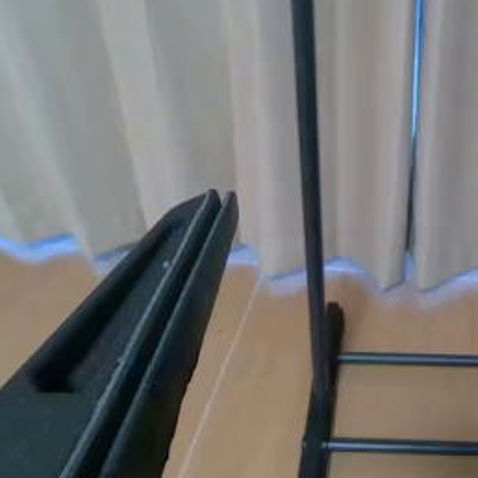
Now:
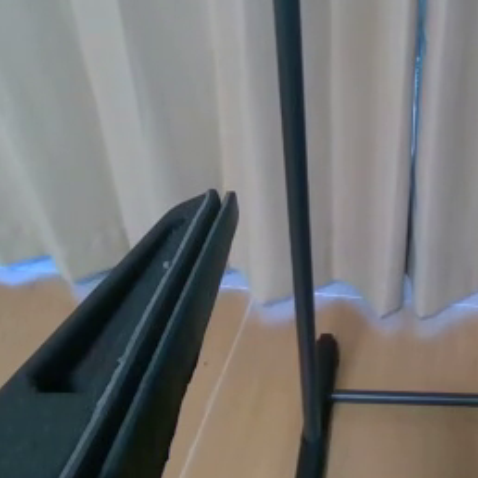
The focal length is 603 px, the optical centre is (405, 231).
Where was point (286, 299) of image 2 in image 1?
[294, 273]
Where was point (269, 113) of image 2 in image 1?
[280, 94]
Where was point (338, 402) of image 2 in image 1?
[344, 363]
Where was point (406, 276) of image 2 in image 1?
[408, 253]
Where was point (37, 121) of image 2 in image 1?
[63, 103]
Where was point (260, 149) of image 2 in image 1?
[271, 127]
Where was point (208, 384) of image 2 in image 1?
[222, 349]
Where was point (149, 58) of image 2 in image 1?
[169, 42]
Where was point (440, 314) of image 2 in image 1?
[440, 287]
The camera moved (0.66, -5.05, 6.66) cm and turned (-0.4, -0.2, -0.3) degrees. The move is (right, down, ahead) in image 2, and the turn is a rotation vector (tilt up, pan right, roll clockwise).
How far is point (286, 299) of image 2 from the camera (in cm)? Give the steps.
Match in image 1: (294, 273)
Lens distortion: small
With the camera's turn undone = (294, 273) rotated by (0.4, 0.2, 0.3) degrees = (296, 268)
Parallax in y = 268 - 299 = -31 px
Pixels from centre = 268 - 231 = 37 px
Depth = (focal length · move down - pixels from centre · move ahead) / parallax = (603 · (-5.05) - 37 · 6.66) / (-31) = (-3045.15 - 246.42) / (-31) = -3291.57 / (-31) = 106.2 cm
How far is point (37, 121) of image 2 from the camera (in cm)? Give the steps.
Match in image 1: (63, 103)
Lens distortion: small
With the camera's turn undone = (63, 103) rotated by (0.4, 0.2, 0.3) degrees = (66, 97)
Parallax in x = 66 - 37 = 29 px
Pixels from centre = 66 - 405 = -339 px
Depth = (focal length · move right - pixels from centre · move ahead) / parallax = (603 · 0.66 - (-339) · 6.66) / 29 = (397.98 - (-2257.74)) / 29 = 2655.72 / 29 = 91.6 cm
